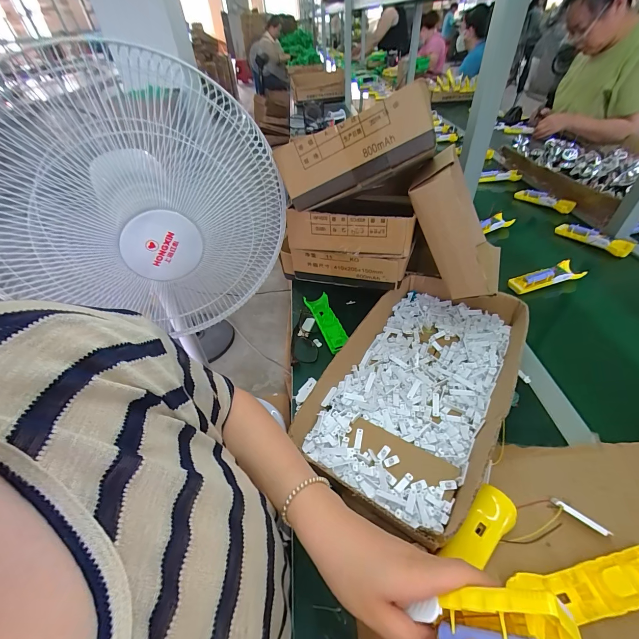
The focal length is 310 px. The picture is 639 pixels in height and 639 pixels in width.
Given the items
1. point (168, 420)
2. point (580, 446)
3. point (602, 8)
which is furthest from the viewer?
point (602, 8)

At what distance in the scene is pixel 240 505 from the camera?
0.251 m

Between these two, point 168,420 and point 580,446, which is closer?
point 168,420

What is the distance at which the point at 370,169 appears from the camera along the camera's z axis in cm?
41.3

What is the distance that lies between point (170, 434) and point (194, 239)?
0.893ft

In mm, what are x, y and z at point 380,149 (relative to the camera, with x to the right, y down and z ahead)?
(79, -219, 397)

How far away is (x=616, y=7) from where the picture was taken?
1.135 m

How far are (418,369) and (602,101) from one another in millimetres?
1568

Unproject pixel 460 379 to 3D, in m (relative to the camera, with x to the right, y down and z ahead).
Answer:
(0.231, 0.099, 0.504)

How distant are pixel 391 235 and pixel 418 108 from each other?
0.700 feet

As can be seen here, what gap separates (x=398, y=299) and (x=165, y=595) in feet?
1.807

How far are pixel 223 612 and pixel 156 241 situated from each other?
0.381m

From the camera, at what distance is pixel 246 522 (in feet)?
0.805

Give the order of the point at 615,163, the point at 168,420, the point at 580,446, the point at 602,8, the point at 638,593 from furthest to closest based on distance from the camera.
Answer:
the point at 602,8 → the point at 615,163 → the point at 580,446 → the point at 638,593 → the point at 168,420

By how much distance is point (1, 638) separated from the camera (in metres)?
0.126

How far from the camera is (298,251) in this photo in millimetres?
559

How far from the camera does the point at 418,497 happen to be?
383mm

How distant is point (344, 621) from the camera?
1.099 feet

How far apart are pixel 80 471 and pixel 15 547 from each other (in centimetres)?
3.5

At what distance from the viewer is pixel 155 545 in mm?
180

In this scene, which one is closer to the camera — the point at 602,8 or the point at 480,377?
the point at 480,377

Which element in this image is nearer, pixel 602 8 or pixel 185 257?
pixel 185 257

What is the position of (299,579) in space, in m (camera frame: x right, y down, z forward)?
(-0.023, 0.299, 0.353)
